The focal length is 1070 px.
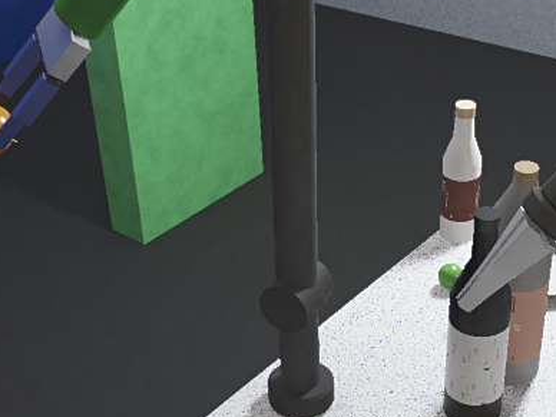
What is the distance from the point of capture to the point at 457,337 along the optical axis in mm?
1272

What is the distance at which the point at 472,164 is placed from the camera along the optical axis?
5.321 feet

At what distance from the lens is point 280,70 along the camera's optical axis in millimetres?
1127

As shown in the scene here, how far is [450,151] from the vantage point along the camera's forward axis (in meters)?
1.63

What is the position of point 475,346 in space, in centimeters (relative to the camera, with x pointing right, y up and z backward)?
(23.7, -16.5, -126.4)

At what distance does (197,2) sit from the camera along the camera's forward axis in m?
2.84

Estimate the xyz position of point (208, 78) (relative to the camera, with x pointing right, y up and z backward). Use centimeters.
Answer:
(-18.7, 35.5, -297.1)

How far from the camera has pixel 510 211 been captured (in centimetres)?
128.2

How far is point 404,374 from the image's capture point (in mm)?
1430

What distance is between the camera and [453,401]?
132.8 centimetres

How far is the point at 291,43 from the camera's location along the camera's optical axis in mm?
1107
